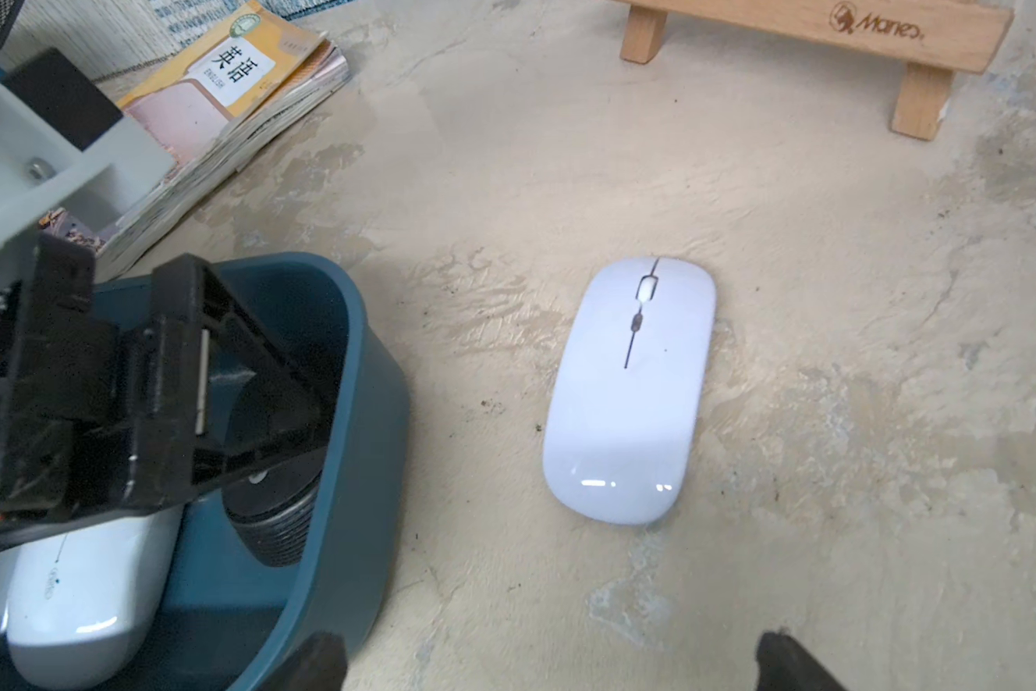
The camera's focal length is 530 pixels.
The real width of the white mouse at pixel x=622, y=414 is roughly fifty-six millimetres.
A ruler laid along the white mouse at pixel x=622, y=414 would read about one hundred seven millimetres.
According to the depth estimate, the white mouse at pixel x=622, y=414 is two hundred millimetres from the camera.
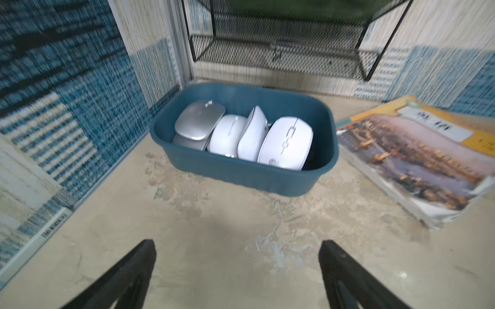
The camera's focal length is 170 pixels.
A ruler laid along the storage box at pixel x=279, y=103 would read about two hundred thirty-eight millimetres.
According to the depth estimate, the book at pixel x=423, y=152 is two hundred fifty-seven millimetres from the camera.
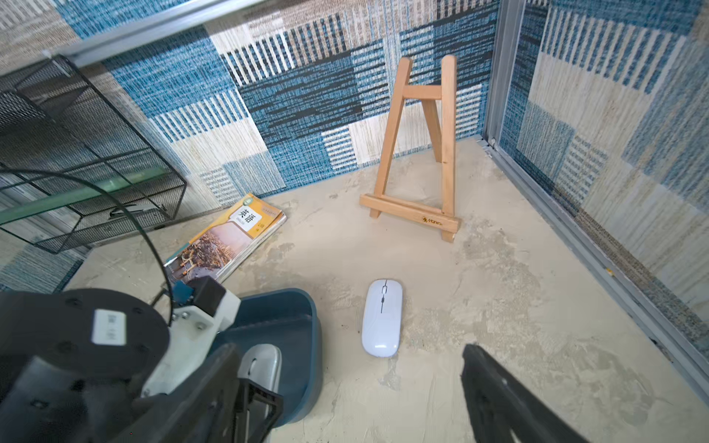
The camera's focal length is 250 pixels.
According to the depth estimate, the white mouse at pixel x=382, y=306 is three hundred eighty-five millimetres from the camera.
